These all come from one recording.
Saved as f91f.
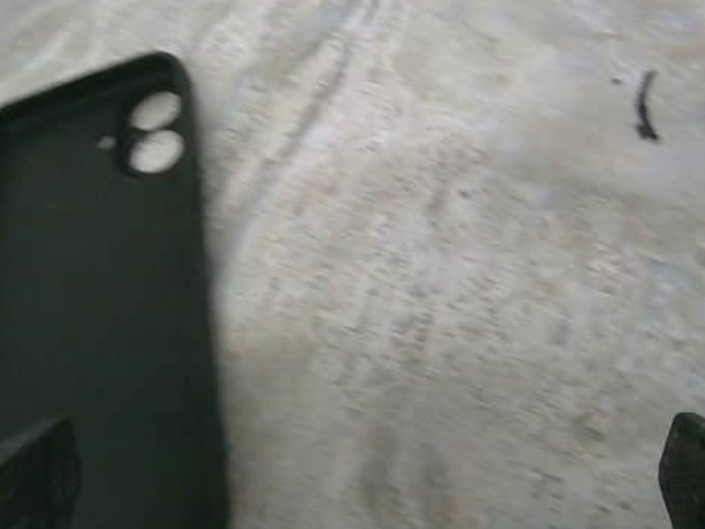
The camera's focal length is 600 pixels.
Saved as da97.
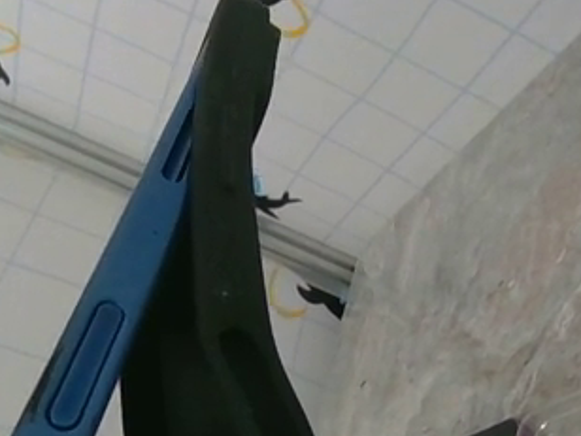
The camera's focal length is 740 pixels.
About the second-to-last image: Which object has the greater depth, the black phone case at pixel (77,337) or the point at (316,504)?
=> the black phone case at pixel (77,337)
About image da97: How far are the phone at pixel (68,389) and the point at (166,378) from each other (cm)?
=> 1.5 cm
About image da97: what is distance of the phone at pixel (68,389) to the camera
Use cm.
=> 8.9 cm
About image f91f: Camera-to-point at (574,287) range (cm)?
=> 13.4 cm
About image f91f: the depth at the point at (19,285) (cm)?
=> 16.3 cm
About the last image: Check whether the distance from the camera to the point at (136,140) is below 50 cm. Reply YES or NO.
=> NO
